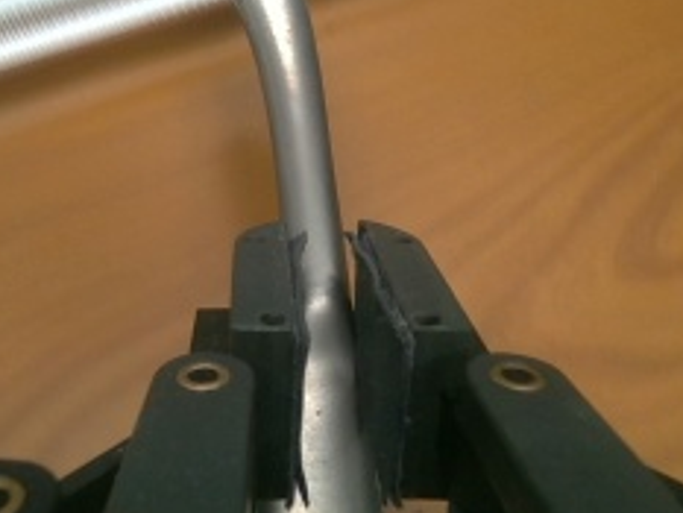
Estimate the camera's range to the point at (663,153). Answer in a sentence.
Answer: It's 0.192 m away.
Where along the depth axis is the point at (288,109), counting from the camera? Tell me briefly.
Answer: Depth: 0.123 m.
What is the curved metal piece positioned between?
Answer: The two black gripper jaws
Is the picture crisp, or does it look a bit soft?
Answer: A bit soft and grainy
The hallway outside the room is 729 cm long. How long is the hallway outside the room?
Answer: The hallway is 729 cm long.
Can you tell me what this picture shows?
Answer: A black gripper has its jaws on either side of a curved, silvery metal rod above a brown wood-grain surface.
